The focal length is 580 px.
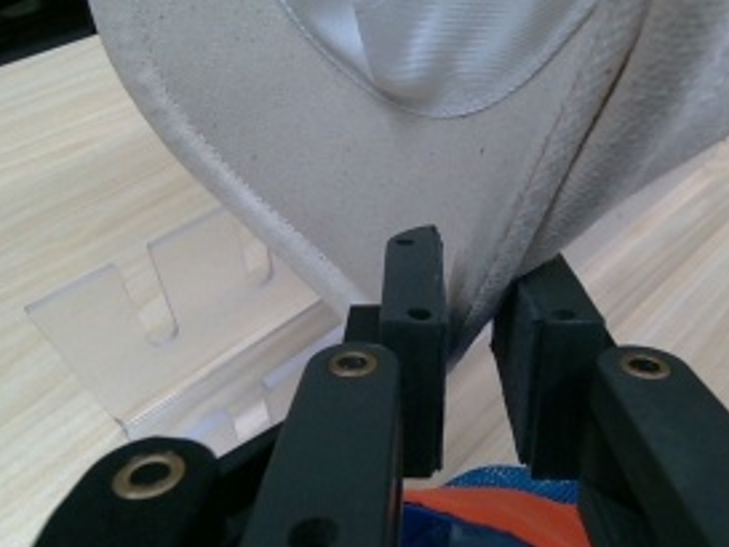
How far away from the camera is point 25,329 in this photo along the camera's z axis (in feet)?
0.821

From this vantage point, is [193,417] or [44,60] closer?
[193,417]

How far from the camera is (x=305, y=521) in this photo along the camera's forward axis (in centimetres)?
5.1

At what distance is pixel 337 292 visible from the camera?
0.539 feet

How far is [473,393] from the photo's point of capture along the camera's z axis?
0.216 metres

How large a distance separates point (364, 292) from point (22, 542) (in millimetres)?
138

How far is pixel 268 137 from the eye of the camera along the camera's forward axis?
0.165 metres

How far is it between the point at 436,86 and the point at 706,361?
16.8 centimetres

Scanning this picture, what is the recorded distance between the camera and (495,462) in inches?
7.80

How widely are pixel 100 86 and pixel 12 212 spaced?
0.358ft

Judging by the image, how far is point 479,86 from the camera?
0.383ft

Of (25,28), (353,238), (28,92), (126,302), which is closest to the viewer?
(353,238)

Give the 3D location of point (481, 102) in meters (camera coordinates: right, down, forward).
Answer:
(0.024, -0.035, 0.117)

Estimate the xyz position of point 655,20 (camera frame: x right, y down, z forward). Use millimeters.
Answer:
(34, -30, 64)

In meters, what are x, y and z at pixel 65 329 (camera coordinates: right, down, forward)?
(-0.087, 0.017, 0.180)

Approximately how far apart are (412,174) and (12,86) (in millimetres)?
333

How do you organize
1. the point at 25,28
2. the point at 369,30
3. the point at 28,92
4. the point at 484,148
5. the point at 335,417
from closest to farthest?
the point at 335,417, the point at 484,148, the point at 369,30, the point at 28,92, the point at 25,28

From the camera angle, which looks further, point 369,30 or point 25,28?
point 25,28

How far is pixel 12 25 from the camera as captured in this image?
1.601 metres

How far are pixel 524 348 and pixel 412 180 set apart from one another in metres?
0.065

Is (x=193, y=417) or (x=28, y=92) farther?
(x=28, y=92)

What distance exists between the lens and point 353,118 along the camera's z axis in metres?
0.153

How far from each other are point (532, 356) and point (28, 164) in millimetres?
318
